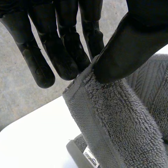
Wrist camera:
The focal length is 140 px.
Depth comparison between the spot at <9, 63> and the spot at <43, 156>: which is farther? spot at <9, 63>
Which sits in front relative to the camera, the spot at <26, 77> or the spot at <30, 152>? spot at <30, 152>
distance from camera to the spot at <13, 56>? I need it in centimetres. 56.8
